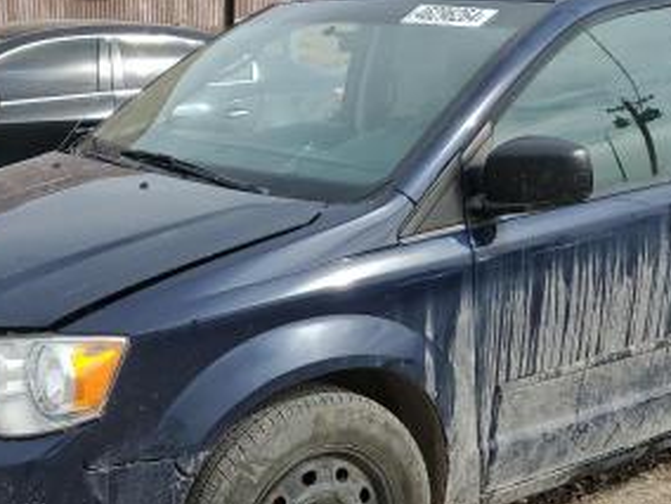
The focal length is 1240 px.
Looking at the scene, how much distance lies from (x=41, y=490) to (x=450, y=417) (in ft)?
3.69

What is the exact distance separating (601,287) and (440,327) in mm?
615

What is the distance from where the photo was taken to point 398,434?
10.4 ft

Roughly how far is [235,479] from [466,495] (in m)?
0.84

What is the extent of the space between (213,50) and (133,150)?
0.69m

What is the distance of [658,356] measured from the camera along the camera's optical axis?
3827 millimetres

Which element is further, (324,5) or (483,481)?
(324,5)

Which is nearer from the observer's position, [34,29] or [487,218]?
[487,218]

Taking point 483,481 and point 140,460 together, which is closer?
point 140,460

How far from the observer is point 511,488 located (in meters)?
3.57

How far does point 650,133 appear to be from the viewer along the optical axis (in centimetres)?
383

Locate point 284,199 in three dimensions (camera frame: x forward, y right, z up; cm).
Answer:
(335, -14, 14)

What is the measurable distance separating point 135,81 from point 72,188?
4562mm

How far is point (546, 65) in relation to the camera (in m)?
3.61

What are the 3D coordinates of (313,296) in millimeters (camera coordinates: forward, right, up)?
(3045, -54, -111)

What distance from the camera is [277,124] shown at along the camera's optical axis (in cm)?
386

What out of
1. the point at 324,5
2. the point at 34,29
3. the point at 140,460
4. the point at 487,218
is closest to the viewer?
the point at 140,460

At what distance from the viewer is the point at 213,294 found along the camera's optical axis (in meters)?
2.92

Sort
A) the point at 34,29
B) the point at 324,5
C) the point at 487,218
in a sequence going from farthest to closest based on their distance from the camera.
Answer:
the point at 34,29 > the point at 324,5 > the point at 487,218

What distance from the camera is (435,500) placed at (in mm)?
3432

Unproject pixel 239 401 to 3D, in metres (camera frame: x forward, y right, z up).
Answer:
(2.89, -0.22, -0.35)

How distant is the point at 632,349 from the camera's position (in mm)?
3741

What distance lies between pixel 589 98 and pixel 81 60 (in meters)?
4.95
